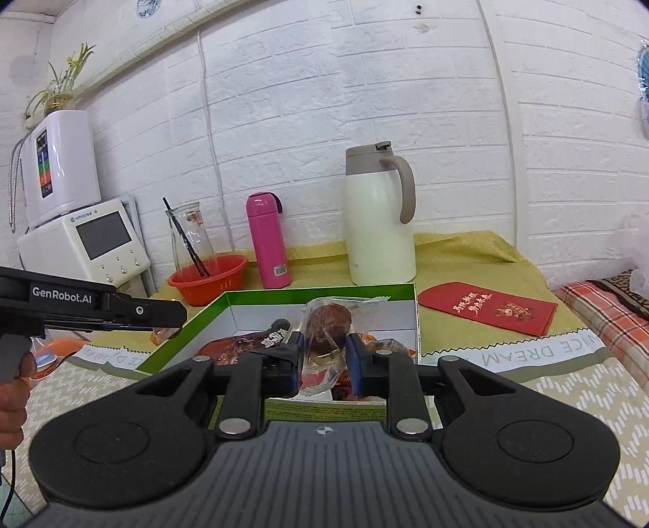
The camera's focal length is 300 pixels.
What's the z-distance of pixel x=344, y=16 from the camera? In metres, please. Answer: 0.498 m
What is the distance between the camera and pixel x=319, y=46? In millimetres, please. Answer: 534 mm
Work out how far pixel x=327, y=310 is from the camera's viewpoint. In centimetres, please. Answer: 15.5 cm
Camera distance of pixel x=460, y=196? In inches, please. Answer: 23.2 in
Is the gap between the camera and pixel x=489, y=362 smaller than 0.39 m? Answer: Yes
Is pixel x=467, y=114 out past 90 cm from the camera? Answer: No
